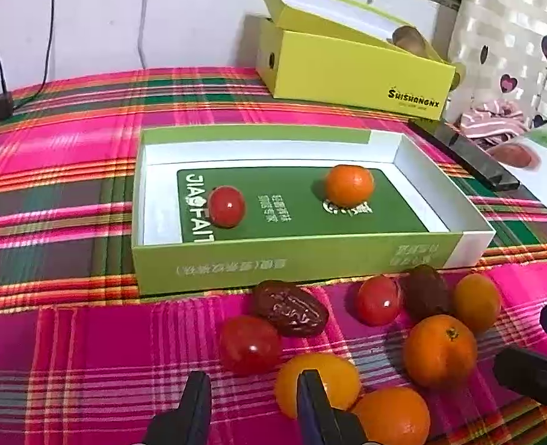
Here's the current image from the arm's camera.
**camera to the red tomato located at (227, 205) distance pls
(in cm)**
Looking through the camera, the red tomato located at (227, 205) is about 23.7 cm away.

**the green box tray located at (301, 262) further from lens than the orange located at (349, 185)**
No.

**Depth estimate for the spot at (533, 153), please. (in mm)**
The z-distance from the camera to the spot at (533, 153) is 524 mm.

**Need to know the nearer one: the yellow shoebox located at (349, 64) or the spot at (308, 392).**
Checking the yellow shoebox located at (349, 64) against the spot at (308, 392), the one with less depth is the spot at (308, 392).

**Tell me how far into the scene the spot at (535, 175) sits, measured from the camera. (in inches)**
Measured from the camera, the spot at (535, 175) is 19.2 in away.

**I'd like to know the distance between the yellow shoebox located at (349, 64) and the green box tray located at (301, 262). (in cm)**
The distance separating the yellow shoebox located at (349, 64) and the green box tray located at (301, 262) is roughly 36.3 cm.

